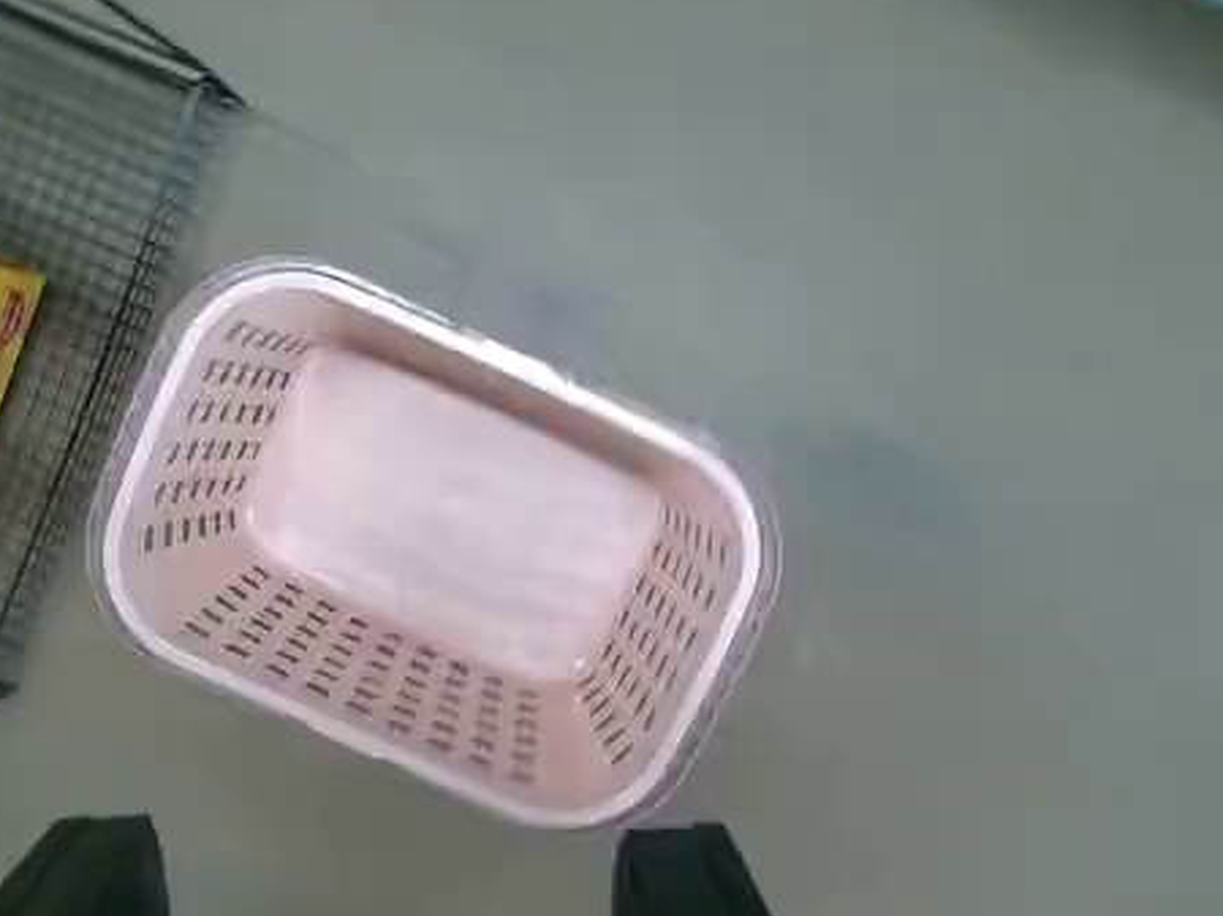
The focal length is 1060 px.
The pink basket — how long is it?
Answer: 298 mm
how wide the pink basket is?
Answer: 197 mm
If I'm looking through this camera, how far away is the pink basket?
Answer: 645 mm
